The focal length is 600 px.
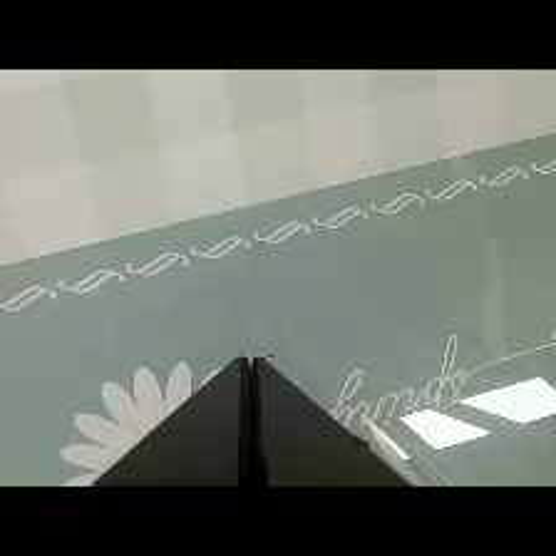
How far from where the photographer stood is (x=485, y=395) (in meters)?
0.38

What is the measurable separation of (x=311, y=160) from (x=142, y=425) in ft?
0.56

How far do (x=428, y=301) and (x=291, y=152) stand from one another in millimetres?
123

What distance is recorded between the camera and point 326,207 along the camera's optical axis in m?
0.33

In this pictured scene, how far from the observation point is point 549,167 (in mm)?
360

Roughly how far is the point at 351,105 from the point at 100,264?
15.7 centimetres

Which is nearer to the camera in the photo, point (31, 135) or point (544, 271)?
point (31, 135)

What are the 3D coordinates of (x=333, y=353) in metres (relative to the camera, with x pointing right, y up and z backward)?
(0.044, -0.039, -0.350)

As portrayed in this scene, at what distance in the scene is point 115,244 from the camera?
0.31m

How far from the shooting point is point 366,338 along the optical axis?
353 millimetres

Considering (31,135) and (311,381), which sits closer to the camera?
(31,135)

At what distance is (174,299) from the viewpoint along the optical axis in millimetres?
319

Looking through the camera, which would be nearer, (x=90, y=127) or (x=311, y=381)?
(x=90, y=127)

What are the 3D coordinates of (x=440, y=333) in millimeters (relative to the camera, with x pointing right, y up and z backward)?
(111, -28, -365)

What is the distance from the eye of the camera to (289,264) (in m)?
0.33

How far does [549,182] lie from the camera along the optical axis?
1.189 feet

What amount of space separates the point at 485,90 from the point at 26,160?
0.25 m

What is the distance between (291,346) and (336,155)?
0.361 ft

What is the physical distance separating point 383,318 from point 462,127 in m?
0.12

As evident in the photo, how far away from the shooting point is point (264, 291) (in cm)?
33.1

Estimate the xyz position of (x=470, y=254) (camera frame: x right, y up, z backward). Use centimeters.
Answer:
(12.7, 2.0, -35.9)
